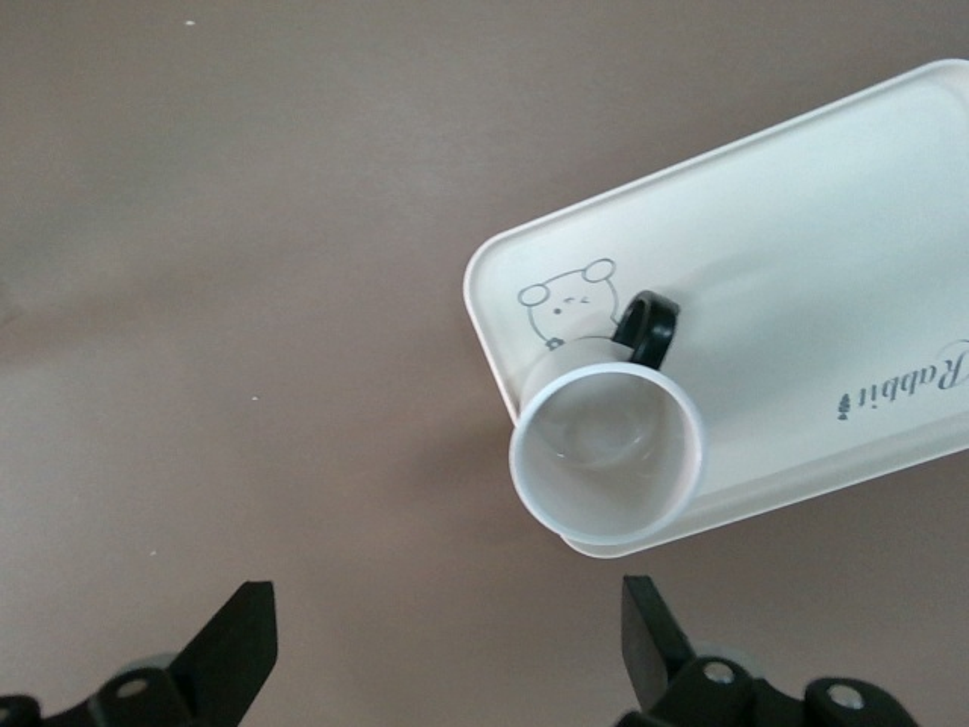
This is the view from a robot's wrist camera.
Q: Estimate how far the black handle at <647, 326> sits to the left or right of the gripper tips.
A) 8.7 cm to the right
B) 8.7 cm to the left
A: A
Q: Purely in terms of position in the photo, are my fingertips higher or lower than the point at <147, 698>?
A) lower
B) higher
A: B
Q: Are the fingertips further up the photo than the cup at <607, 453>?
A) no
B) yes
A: A
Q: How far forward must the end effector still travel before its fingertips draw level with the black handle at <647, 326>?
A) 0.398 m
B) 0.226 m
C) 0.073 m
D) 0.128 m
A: D
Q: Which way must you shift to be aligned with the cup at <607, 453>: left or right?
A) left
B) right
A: B
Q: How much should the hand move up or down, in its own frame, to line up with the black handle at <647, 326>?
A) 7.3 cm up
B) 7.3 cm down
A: A
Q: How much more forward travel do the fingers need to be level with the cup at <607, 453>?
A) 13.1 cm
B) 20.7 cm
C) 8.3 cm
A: B
